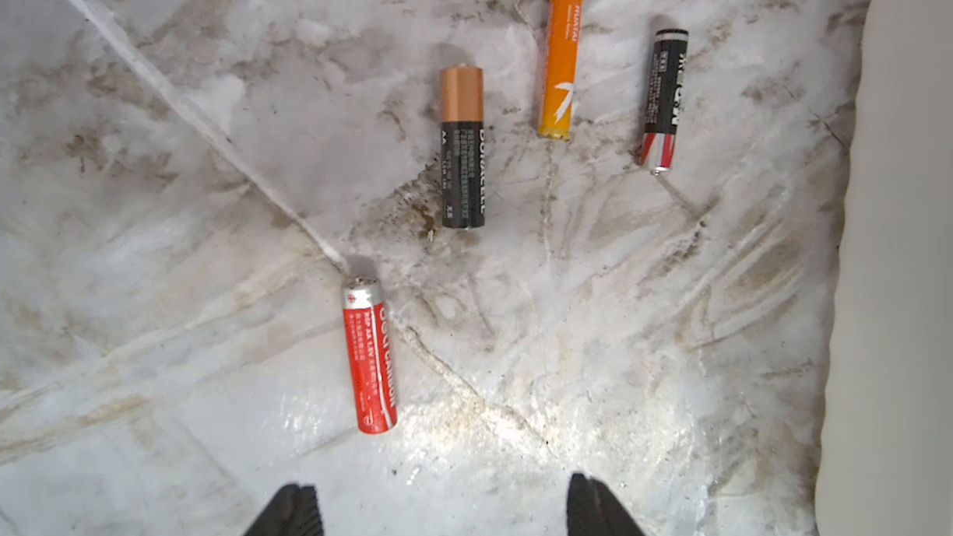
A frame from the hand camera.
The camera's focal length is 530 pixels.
### The orange battery seen at (x=566, y=3) is on the left or the right of the end effector?
(A) right (B) left
A

### which way to nudge the arm for the orange-red battery seen at (x=369, y=346), left or right
(A) right (B) left
B

### distance camera the copper-topped Duracell seen at (x=462, y=93)
(A) 3.3 centimetres (B) 9.7 centimetres (C) 5.6 centimetres (D) 16.6 centimetres
D

### Is the copper-topped Duracell seen at (x=462, y=93) within 2.4 centimetres of the gripper's line of approach?
(A) No (B) Yes
A

### Give the up/down error between the gripper's forward axis and the orange battery seen at (x=566, y=3), measured in the wrist camera view.
(A) down 6.8 centimetres (B) up 6.8 centimetres
B

### how far till the fingertips are even with the orange battery seen at (x=566, y=3)
(A) 6.7 centimetres (B) 11.4 centimetres
B

